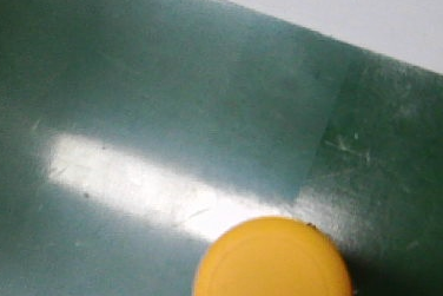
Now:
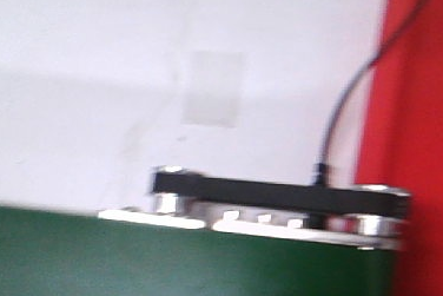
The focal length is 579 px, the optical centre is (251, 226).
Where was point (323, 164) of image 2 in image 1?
out of view
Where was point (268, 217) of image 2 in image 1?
out of view
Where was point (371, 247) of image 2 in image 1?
out of view
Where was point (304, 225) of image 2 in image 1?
out of view
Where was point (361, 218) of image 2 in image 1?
out of view
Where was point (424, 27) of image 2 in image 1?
out of view
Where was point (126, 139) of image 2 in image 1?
out of view
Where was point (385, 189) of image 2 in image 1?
out of view
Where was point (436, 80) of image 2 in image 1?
out of view
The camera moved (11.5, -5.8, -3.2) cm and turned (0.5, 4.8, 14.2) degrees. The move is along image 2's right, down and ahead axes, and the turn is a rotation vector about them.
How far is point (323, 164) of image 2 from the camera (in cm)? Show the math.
Same point in image 1: out of view, so can't triangulate
Estimated depth ~ 30.2 cm
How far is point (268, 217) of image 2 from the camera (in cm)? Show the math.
Same point in image 1: out of view, so can't triangulate
Estimated depth ~ 24.1 cm
